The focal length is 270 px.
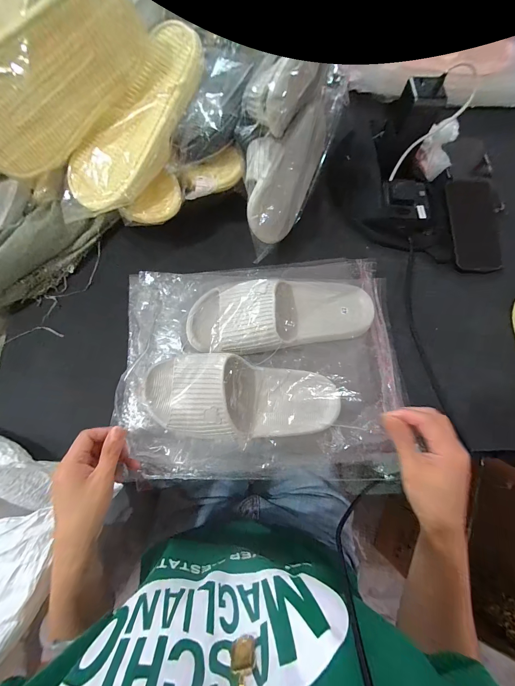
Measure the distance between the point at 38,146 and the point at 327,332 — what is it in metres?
0.471

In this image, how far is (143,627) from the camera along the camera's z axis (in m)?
0.217

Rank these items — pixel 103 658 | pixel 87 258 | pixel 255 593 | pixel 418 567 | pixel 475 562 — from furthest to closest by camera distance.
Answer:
pixel 475 562 > pixel 87 258 > pixel 418 567 > pixel 255 593 > pixel 103 658

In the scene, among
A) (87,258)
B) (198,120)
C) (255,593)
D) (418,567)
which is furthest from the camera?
(87,258)

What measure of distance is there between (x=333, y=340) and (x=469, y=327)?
221 millimetres

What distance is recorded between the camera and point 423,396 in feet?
1.260

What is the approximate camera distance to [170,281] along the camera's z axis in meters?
0.425

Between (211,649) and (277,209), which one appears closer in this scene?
(211,649)

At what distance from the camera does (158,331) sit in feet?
1.335

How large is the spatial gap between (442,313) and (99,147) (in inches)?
21.90

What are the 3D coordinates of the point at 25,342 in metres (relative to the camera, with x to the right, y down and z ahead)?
(-0.338, -0.001, 0.393)

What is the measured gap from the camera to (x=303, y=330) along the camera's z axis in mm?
396

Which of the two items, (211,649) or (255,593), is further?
(255,593)

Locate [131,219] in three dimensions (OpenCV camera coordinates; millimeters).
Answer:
(-181, -177, 388)

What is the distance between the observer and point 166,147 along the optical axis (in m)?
0.367

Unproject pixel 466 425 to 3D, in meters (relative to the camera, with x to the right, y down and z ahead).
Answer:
(0.294, 0.116, 0.378)

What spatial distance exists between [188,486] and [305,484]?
225mm

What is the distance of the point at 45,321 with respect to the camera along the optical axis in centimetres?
41.3

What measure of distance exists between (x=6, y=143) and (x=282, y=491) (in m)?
0.689

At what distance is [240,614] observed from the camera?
236 millimetres

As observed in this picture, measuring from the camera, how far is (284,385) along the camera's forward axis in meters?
0.366

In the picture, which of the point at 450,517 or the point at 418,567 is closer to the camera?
the point at 450,517

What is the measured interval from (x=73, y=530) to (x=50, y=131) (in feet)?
1.562
